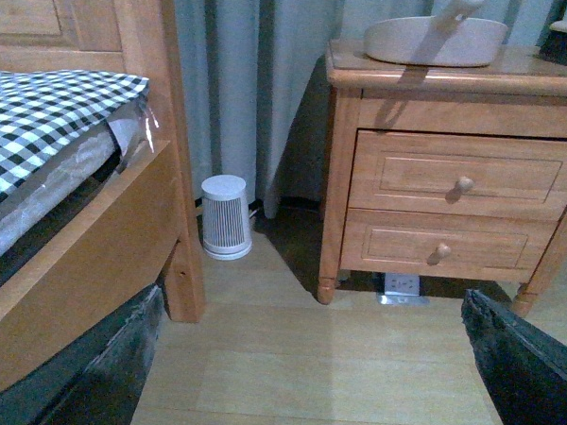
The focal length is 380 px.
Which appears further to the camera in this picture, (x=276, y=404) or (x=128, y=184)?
(x=276, y=404)

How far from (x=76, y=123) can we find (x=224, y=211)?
0.550 meters

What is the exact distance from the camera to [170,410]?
63.1 cm

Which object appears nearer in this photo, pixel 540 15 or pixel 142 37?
pixel 142 37

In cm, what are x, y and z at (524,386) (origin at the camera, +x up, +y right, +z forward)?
(-3.7, 5.0, 7.8)

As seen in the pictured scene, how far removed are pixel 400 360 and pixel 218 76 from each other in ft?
2.432

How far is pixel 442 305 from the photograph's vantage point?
2.795ft

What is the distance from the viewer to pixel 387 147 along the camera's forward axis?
63.3 cm

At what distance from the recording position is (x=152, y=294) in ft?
0.305

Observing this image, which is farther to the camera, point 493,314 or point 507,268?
point 507,268

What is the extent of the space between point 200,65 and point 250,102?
0.471 feet

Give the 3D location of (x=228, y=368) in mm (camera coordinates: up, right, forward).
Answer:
(-298, -105, 708)

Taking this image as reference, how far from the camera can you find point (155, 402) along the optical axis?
641 mm

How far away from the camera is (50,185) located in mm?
330

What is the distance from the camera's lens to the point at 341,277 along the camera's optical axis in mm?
936

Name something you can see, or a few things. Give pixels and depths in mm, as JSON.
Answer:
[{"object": "black-and-white checked cover", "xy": [42, 112], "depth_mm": 341}, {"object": "power strip", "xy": [399, 285], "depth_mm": 886}, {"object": "dustpan", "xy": [435, 42], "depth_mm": 578}]

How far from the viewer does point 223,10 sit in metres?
0.829

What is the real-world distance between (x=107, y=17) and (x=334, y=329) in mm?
674
